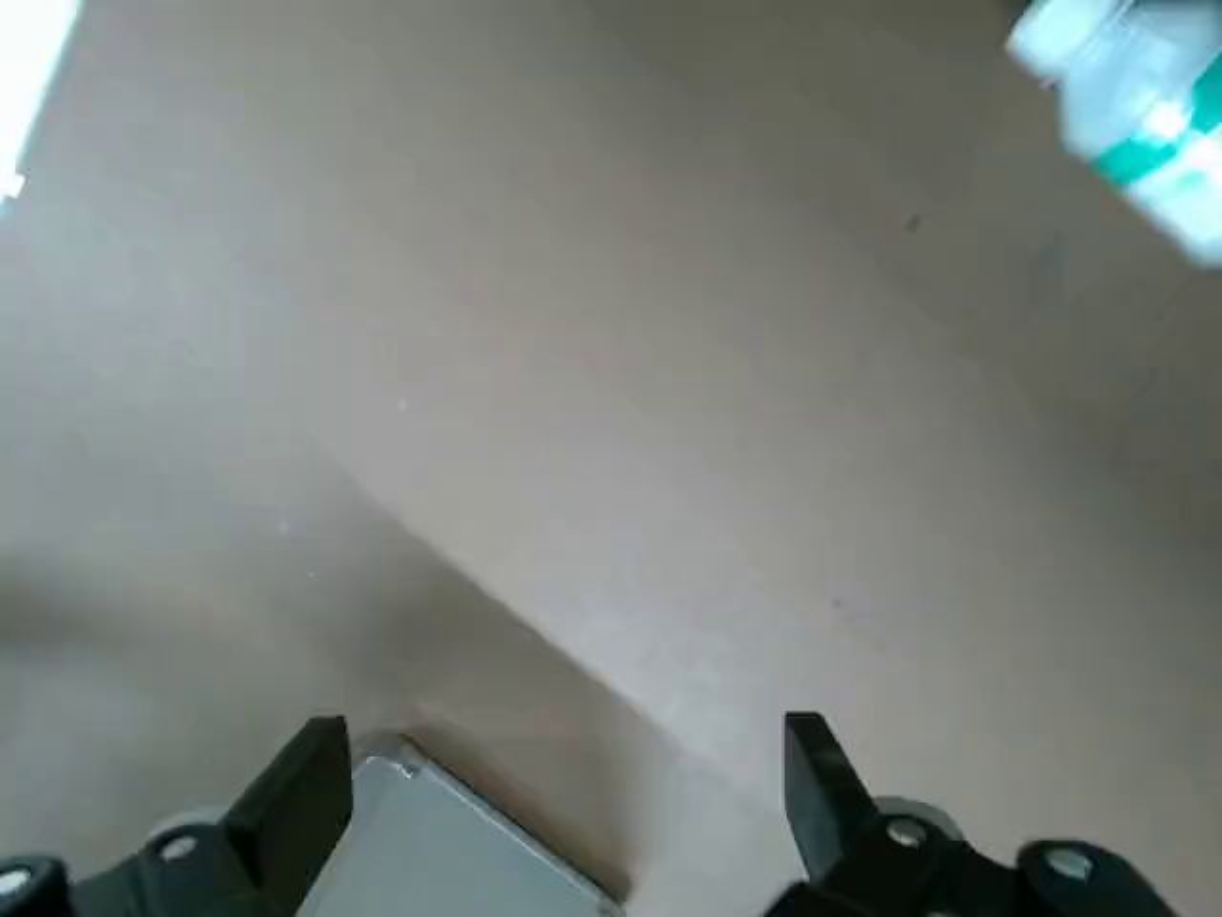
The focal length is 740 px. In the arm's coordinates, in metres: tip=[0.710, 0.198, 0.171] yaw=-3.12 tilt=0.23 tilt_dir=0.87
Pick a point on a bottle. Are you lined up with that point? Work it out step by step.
Bottle: pixel (1131, 65)
Going straight down, the gripper lands at: (655, 479)
Gap right in the picture ≈ 0.145 m
Gap up in the picture ≈ 0.146 m
Picture right, in the arm's axes = (cos(yaw), sin(yaw)) = (cos(-3.12), sin(-3.12)) = (-1.000, -0.022)
Picture up, in the arm's axes = (-sin(yaw), cos(yaw)) = (0.022, -1.000)
Move = gap right × picture right + gap up × picture up = 0.145 × (-1.000, -0.022) + 0.146 × (0.022, -1.000) = (-0.142, -0.149) m
Target = tip + move = (0.710, 0.198) + (-0.142, -0.149) = (0.568, 0.049) m
Length of the move = √((-0.142)² + (-0.149)²) = 0.206 m
Lined up (within 0.02 m)? 0.206 ≥ 0.02, so no
